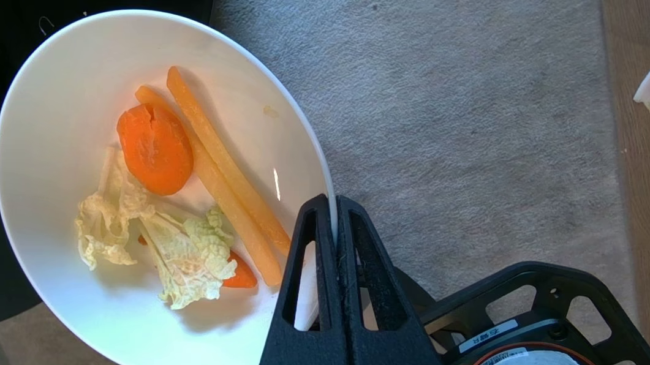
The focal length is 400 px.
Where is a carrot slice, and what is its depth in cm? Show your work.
Location: (153, 136)
Endpoints: (141, 104), (170, 193)
Span in the image = √((170 - 141)² + (193 - 104)²) = 94 px
Real span ≈ 3.6 cm
Distance from the camera = focal length × real span / span in the image = 400 × 3.6 / 94 = 15.3 cm
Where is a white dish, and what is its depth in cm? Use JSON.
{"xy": [193, 345], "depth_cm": 15.8}
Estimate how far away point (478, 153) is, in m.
0.712
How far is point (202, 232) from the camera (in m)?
0.161
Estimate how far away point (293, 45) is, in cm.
71.1
